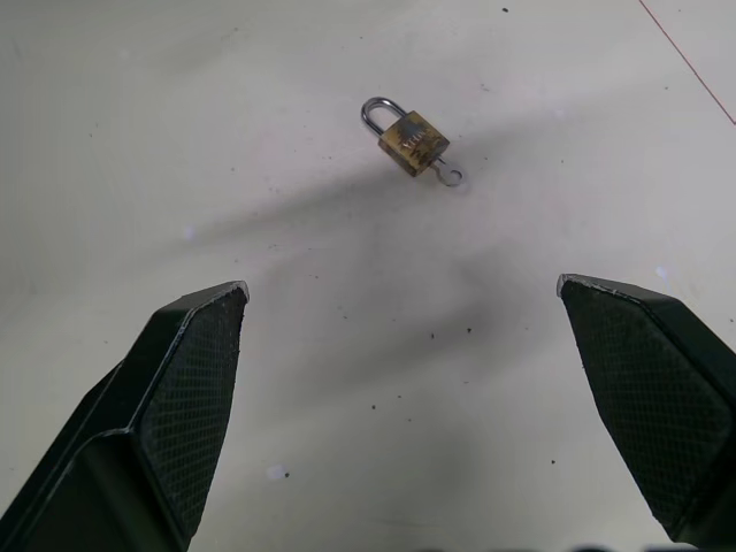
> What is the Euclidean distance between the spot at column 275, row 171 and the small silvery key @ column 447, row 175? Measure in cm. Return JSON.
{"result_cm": 7.6}
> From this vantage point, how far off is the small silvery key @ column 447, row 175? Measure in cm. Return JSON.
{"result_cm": 20.2}
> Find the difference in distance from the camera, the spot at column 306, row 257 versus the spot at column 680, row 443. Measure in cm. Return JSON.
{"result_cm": 11.7}
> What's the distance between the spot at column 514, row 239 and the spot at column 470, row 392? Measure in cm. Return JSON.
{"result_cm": 7.0}
